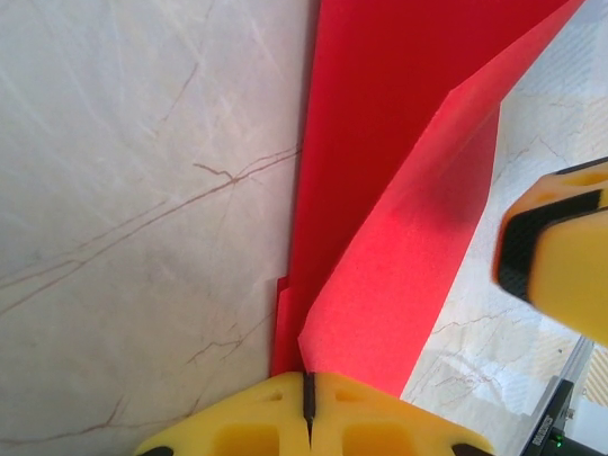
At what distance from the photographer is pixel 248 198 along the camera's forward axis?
7.3cm

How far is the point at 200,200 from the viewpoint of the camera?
0.066m

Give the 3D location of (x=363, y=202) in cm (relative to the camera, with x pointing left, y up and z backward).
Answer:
(-1.1, 0.5, -8.6)

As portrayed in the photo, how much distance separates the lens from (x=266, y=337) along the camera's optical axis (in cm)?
8.4

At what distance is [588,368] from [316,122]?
0.713 metres

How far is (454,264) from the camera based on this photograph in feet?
0.470

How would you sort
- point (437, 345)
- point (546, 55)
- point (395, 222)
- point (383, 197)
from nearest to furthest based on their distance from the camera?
1. point (383, 197)
2. point (395, 222)
3. point (437, 345)
4. point (546, 55)

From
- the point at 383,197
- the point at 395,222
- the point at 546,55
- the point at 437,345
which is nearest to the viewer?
the point at 383,197

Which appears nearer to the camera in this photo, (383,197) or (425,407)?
(383,197)

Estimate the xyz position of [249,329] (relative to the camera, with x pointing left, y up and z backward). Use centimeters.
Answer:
(1.0, -1.8, -8.0)

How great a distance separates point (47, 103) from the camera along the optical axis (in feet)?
0.157

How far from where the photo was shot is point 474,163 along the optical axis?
13.9 cm

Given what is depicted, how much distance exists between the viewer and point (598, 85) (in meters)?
0.267

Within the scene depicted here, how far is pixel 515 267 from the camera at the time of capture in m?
0.085

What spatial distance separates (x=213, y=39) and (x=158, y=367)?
49 mm

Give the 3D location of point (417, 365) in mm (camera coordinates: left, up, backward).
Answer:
(-37, -45, -144)

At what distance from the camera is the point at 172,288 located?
66mm

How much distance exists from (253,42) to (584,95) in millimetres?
245

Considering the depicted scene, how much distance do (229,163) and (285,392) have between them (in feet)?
0.139

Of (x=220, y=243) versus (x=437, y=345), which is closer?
(x=220, y=243)

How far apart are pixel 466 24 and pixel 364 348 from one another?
0.076 meters

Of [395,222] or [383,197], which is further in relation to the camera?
[395,222]

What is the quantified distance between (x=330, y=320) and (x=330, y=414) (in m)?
0.027
